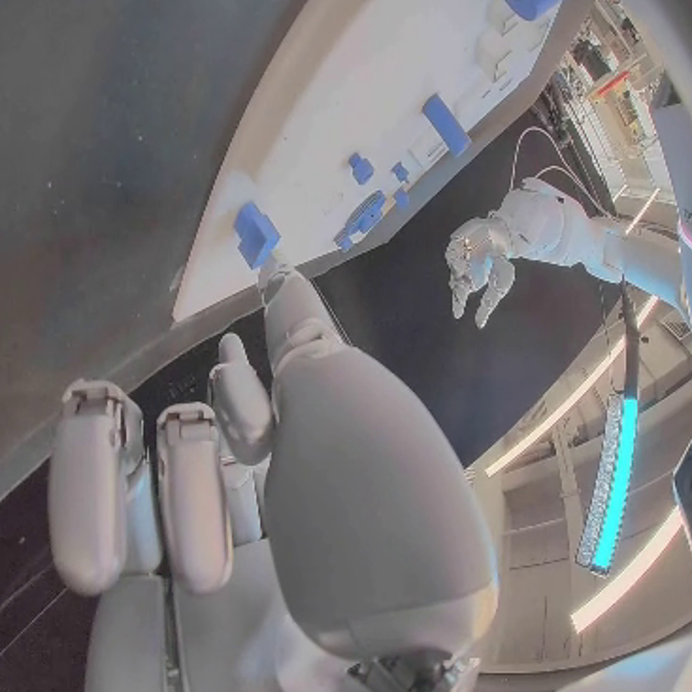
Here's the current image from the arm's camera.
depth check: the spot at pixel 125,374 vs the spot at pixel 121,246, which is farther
The spot at pixel 125,374

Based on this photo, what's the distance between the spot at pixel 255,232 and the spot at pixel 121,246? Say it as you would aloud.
Seven centimetres

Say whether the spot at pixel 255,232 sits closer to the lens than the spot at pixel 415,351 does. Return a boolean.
True

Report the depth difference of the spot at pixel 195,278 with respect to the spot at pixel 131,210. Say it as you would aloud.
Seven centimetres

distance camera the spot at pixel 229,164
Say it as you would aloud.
Ten centimetres

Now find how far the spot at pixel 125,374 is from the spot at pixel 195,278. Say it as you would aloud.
Ten centimetres

